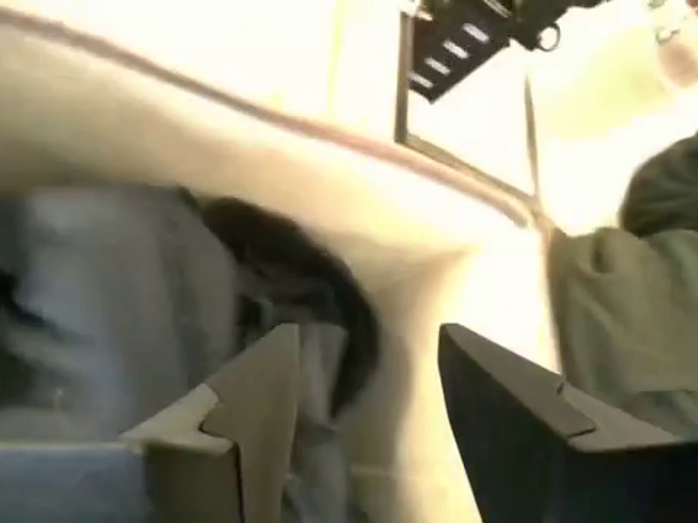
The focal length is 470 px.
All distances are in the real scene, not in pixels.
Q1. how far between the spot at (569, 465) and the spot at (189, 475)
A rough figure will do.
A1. Best guess: 5 centimetres.

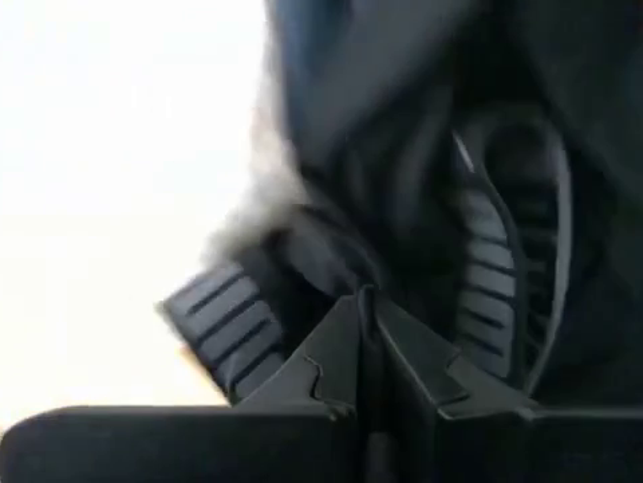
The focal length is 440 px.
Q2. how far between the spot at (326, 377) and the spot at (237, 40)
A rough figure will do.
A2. Best guess: 14 centimetres.

